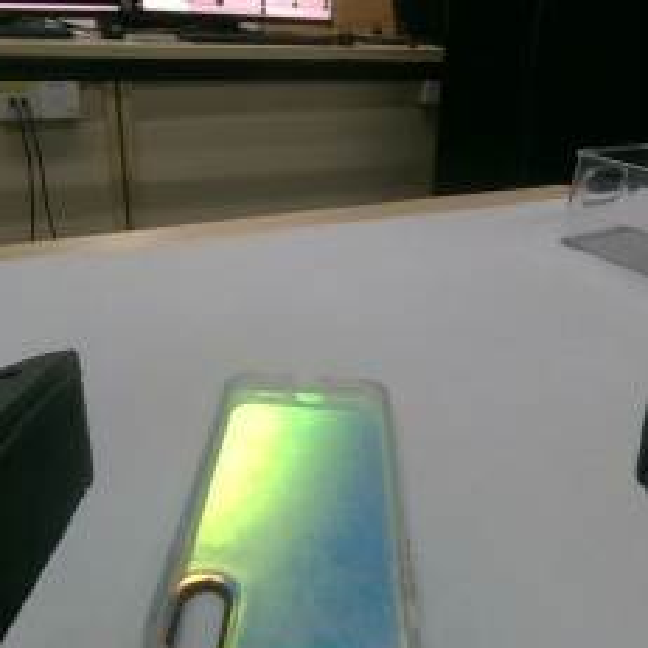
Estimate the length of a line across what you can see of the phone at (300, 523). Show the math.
True span ≈ 7.9 cm
Edges: (180, 523), (402, 523)
Apparent span = 402 - 180 = 222 px
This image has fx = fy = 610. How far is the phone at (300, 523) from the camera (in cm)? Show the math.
Depth = focal length * true span / apparent span = 610 * 7.9 / 222 = 21.7 cm
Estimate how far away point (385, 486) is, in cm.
23.6
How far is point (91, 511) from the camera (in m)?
0.218
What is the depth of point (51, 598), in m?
0.185
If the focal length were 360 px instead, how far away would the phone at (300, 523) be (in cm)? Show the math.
Depth = focal length * true span / apparent span = 360 * 7.9 / 222 = 12.8 cm
